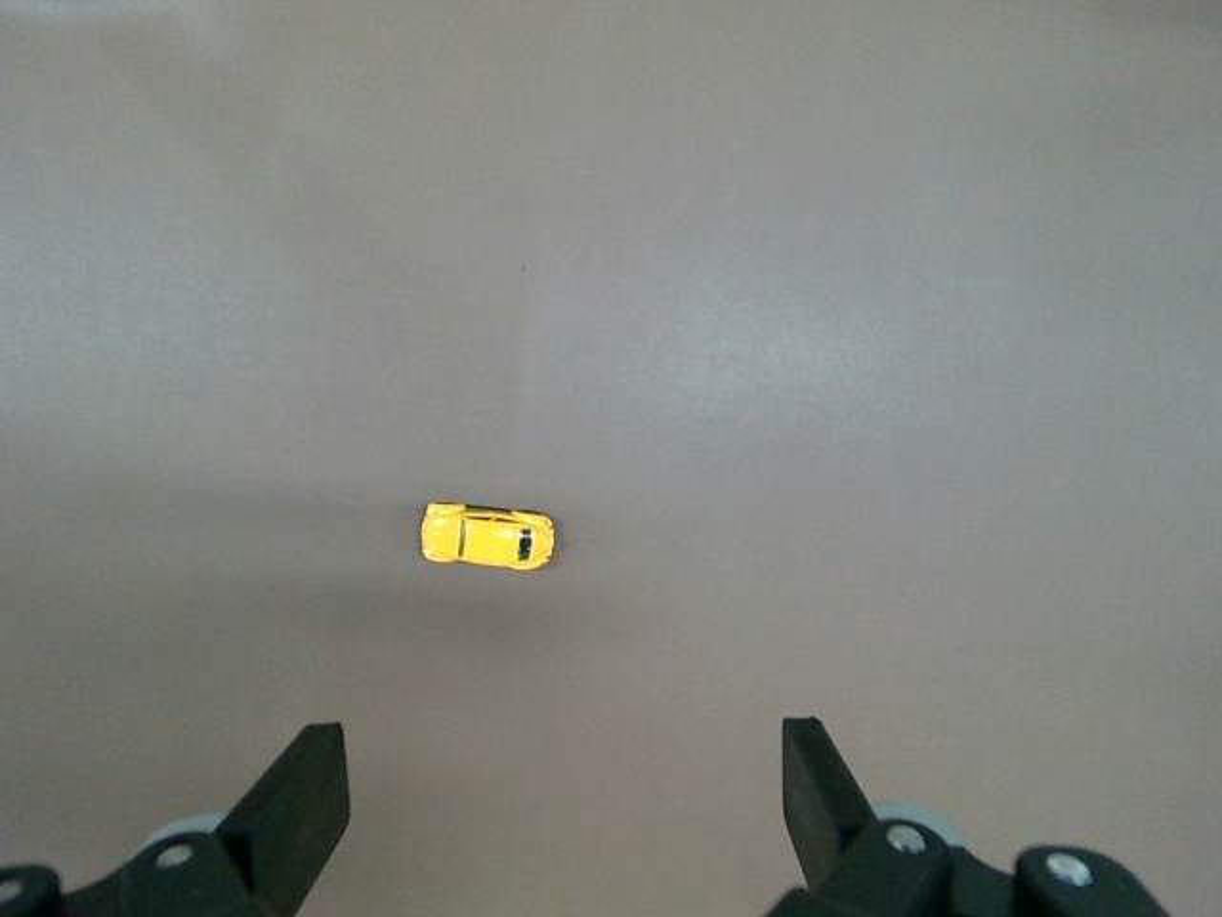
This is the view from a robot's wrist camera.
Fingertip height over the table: 45 centimeters
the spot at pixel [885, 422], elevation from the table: 0 centimeters
